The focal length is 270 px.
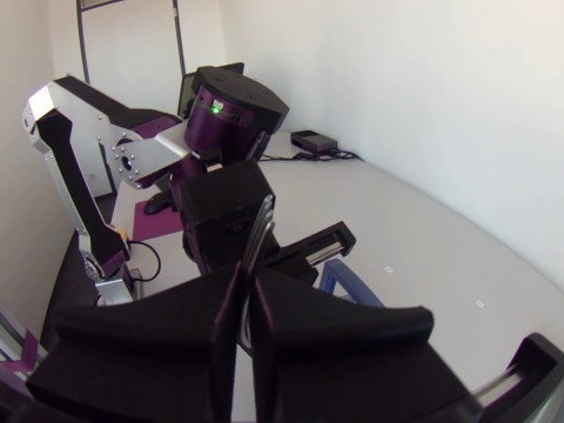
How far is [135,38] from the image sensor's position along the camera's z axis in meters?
1.871

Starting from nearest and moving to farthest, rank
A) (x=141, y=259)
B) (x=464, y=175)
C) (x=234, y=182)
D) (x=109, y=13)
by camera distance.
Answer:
(x=234, y=182) → (x=141, y=259) → (x=464, y=175) → (x=109, y=13)

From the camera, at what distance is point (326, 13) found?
3.108 feet

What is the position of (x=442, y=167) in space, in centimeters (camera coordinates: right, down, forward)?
(52.2, -13.2, 74.2)

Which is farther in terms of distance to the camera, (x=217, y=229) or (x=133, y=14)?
(x=133, y=14)

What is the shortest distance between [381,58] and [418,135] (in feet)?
1.028

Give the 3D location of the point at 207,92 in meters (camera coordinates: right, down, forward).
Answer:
(-0.050, -0.082, 0.165)

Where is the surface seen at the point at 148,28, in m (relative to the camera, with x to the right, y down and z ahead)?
(-1.226, -1.760, 1.882)

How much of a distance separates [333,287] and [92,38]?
2.851 metres

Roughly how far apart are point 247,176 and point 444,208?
817 mm

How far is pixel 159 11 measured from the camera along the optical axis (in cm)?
183.7

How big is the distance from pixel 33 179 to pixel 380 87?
7.111 feet

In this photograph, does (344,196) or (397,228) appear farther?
(344,196)

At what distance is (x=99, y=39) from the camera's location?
169.5 centimetres

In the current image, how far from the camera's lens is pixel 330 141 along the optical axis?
45.76 inches

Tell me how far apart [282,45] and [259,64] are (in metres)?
0.415

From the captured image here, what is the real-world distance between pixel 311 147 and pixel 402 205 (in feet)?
1.721

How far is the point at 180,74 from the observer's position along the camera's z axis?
224.8 centimetres

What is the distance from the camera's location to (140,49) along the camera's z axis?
6.408 feet

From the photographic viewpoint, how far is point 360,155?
1.099 meters

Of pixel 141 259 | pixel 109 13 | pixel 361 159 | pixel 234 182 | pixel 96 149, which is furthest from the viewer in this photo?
pixel 96 149

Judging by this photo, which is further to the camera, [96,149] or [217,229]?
[96,149]

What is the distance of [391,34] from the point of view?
71.8cm
